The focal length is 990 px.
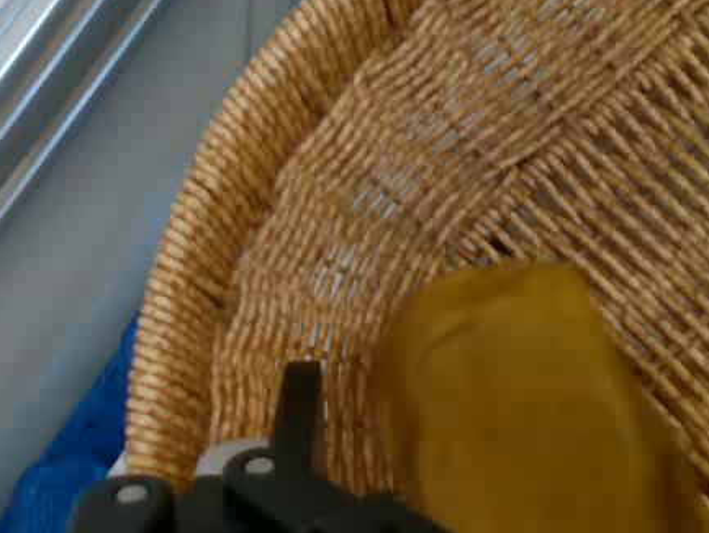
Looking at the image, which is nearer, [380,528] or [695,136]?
[380,528]

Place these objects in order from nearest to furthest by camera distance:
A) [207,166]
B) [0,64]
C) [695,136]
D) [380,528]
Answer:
[380,528] → [207,166] → [695,136] → [0,64]

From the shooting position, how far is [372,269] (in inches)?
9.81

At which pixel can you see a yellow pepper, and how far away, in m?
(528, 409), 0.223 m

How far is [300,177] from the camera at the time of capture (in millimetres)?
238

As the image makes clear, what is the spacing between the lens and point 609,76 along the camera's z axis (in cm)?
25.2

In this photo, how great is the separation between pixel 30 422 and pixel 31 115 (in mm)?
186

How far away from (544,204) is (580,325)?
0.04 m

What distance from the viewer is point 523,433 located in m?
0.22

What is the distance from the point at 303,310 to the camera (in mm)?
243

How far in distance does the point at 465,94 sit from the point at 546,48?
24 millimetres

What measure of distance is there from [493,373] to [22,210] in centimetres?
22.8

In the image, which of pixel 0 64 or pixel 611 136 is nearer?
pixel 611 136

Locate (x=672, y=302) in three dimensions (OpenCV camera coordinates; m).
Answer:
(0.079, 0.009, 0.248)

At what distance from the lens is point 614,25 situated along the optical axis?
25.2cm

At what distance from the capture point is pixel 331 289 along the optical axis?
24.6 centimetres

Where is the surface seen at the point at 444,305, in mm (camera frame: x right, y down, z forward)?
(22, 9, 238)

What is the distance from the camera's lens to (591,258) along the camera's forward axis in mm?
255
